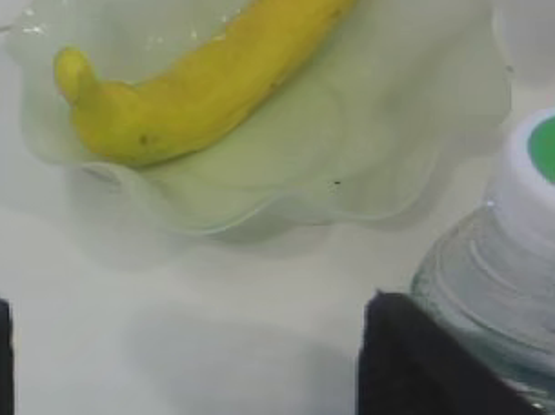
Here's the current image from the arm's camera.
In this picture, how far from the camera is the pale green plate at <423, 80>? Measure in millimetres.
423 millimetres.
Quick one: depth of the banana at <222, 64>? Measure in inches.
The camera is 16.0 inches from the banana at <222, 64>.
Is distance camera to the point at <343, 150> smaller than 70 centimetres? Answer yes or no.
yes
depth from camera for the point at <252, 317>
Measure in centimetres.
It's 36.6 centimetres away.
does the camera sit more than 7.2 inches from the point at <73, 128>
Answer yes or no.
yes
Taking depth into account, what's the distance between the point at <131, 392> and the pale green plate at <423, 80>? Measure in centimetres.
Straight line: 19.5 centimetres.
